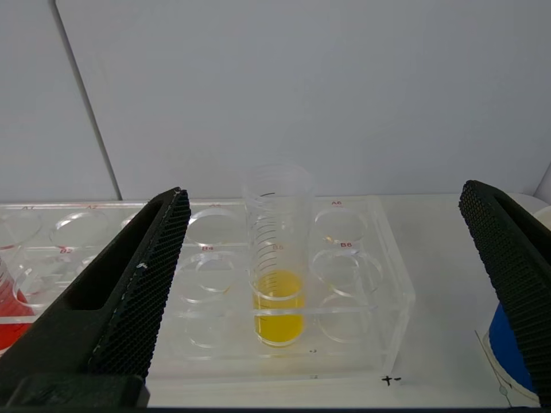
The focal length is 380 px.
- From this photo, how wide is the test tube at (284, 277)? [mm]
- about 31 millimeters
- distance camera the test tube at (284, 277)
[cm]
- about 19.3 centimeters
